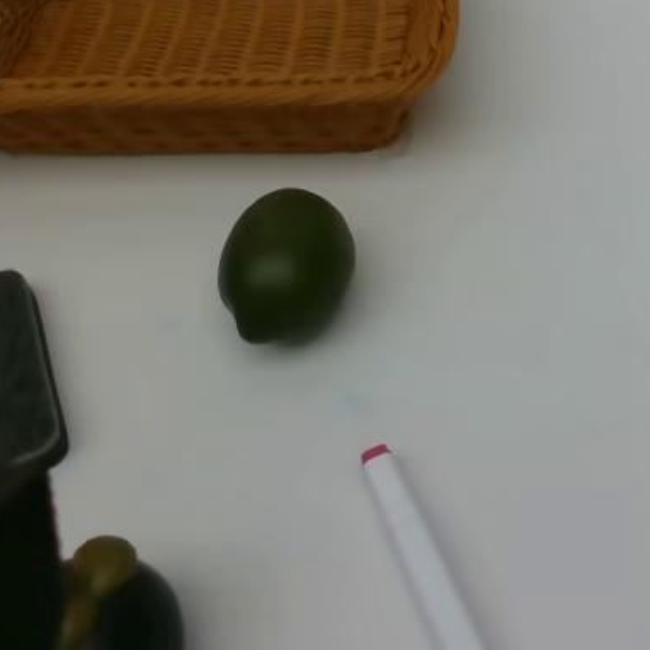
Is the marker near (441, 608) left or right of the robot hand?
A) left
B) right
B
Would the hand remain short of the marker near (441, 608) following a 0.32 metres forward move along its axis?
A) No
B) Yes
A
